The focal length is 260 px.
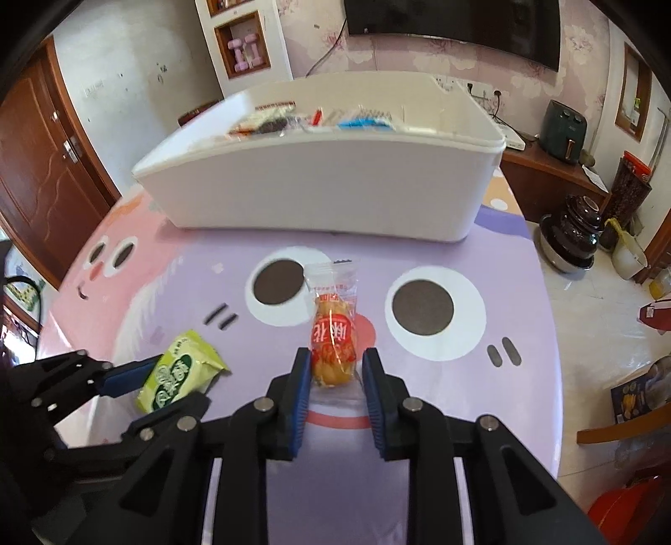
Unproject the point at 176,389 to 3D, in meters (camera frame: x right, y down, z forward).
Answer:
(-0.097, 0.061, 0.124)

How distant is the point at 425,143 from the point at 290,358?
14.3 centimetres

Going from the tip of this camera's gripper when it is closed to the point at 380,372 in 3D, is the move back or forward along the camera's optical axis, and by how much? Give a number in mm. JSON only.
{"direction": "back", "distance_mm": 30}

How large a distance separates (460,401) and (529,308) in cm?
8.4

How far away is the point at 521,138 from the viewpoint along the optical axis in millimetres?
915

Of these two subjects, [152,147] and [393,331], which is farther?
[152,147]

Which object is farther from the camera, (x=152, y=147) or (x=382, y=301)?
(x=152, y=147)

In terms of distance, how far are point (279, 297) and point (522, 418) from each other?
0.176m

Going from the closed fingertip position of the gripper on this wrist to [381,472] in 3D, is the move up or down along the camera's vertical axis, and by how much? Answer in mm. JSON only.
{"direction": "down", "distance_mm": 57}

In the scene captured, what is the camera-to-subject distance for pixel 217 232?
22.7 centimetres

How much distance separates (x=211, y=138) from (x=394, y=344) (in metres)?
0.334

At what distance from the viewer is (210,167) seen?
15.5 cm

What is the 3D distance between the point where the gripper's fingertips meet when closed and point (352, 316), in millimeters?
24

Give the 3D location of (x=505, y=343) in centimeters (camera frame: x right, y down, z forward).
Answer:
(10.5, 3.4, 13.2)

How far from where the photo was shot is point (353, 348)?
4.81 inches

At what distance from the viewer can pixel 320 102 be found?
0.299 metres

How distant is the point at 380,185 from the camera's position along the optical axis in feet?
0.480

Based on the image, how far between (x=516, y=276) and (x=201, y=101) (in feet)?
10.194

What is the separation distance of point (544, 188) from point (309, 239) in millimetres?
1300

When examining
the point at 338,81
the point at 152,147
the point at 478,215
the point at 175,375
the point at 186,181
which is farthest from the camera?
the point at 152,147

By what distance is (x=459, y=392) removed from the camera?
122 mm

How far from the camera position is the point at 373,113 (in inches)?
9.50

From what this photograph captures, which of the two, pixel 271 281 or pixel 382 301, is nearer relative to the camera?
pixel 382 301

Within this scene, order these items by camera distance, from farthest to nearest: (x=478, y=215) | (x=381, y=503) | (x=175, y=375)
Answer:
(x=478, y=215) → (x=175, y=375) → (x=381, y=503)

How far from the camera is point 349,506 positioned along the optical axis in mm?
96

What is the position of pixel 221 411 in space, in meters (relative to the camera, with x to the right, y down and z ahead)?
(-0.071, 0.075, 0.133)

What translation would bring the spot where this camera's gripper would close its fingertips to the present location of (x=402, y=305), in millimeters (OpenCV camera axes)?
(41, -26, 29)
